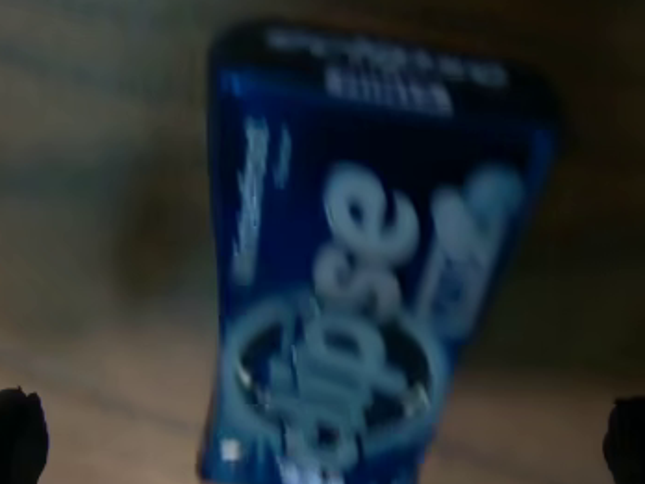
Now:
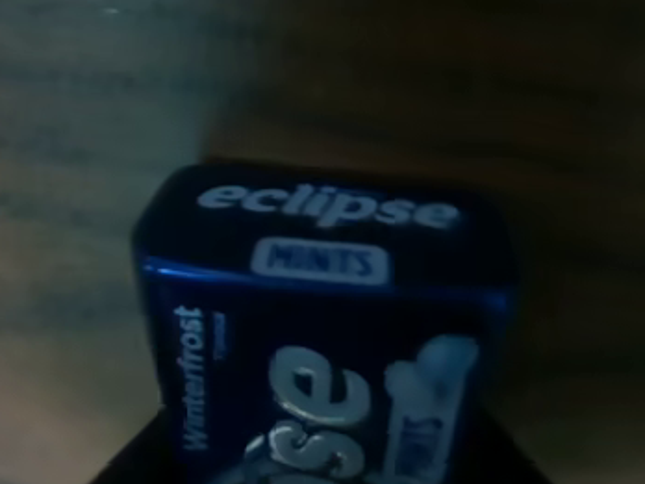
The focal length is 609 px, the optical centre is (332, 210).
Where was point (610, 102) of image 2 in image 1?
out of view
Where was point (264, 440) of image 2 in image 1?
moved
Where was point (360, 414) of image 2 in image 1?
moved
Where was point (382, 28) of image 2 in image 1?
out of view
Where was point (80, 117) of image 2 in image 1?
out of view
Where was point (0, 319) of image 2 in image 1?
out of view
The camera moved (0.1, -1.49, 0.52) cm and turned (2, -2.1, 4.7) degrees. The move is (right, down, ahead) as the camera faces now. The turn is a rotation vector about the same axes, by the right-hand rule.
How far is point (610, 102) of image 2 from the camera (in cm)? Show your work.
Same point in image 1: out of view, so can't triangulate
Depth by eye ≈ 7.0 cm
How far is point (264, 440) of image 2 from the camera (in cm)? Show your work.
Same point in image 1: it moved, so can't triangulate
Depth by eye ≈ 7.0 cm
